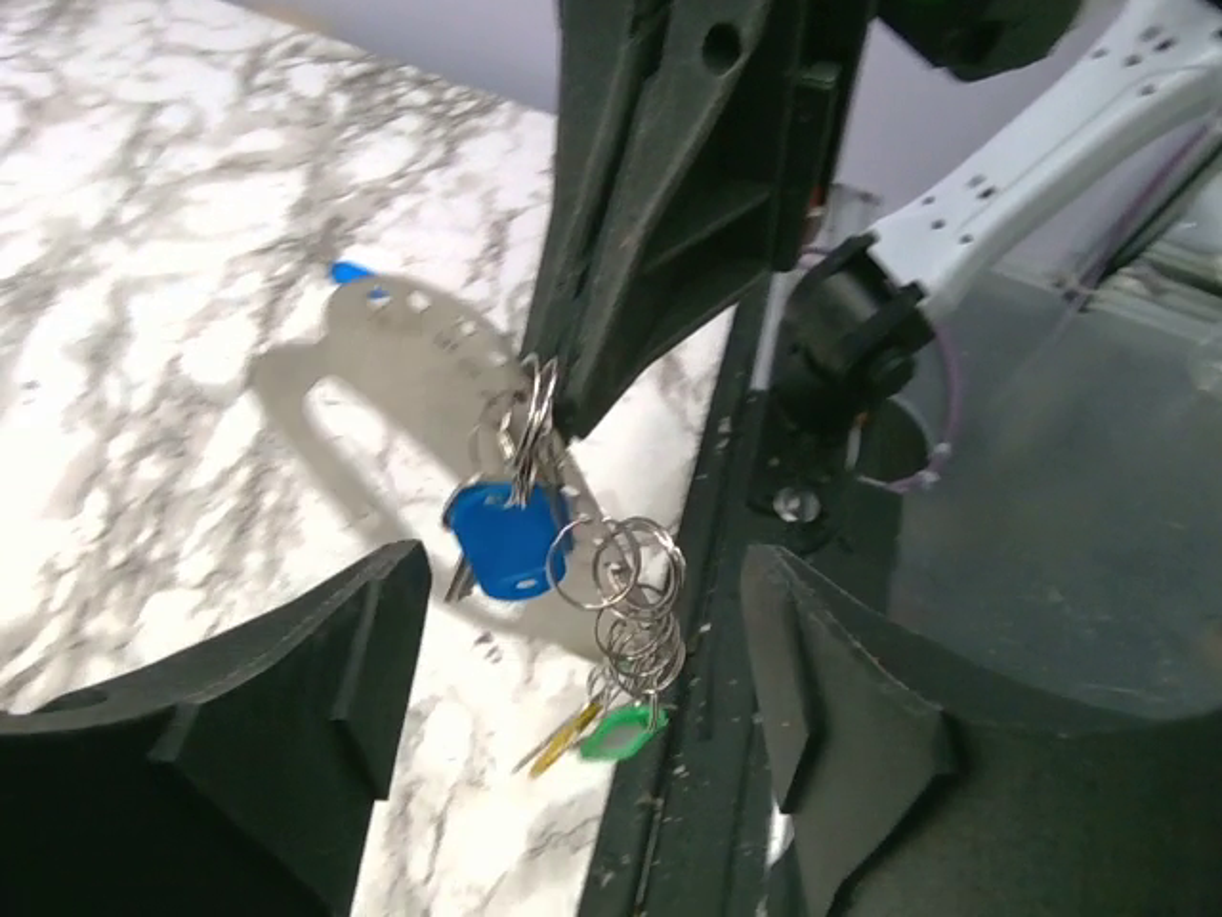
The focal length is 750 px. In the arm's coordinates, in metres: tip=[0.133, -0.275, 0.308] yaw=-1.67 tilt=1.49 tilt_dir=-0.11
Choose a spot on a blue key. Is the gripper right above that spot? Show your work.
Blue key: pixel (506, 539)
Where the gripper would land: (504, 824)
Error right in the picture ≈ -0.016 m
Error up in the picture ≈ 0.006 m
Picture right, in the arm's axes = (cos(yaw), sin(yaw)) = (cos(-1.67), sin(-1.67)) = (-0.099, -0.995)
Picture up, in the arm's axes = (-sin(yaw), cos(yaw)) = (0.995, -0.099)
Move = error right × picture right + error up × picture up = -0.016 × (-0.099, -0.995) + 0.006 × (0.995, -0.099) = (0.008, 0.015) m
Goal = tip + move = (0.133, -0.275) + (0.008, 0.015) = (0.141, -0.260) m
Distance to move = √(0.008² + 0.015²) = 0.017 m
Lined up (within 0.02 m)? 0.017 < 0.02, so yes
